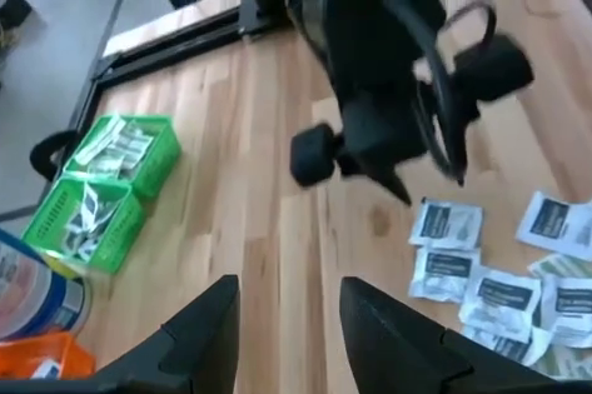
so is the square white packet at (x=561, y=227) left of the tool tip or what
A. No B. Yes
A
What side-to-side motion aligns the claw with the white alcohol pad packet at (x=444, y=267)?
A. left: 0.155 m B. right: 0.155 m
B
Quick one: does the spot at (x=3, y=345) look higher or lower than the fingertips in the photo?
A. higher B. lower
B
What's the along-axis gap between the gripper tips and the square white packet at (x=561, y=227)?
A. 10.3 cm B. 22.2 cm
B
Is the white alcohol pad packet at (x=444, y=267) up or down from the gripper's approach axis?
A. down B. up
A
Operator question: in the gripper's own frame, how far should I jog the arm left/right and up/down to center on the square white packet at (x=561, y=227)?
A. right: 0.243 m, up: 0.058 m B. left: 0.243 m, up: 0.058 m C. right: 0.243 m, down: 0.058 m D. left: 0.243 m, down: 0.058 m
C
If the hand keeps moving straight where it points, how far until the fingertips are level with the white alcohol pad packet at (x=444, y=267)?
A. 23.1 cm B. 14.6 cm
A
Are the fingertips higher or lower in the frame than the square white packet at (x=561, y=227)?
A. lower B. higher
A
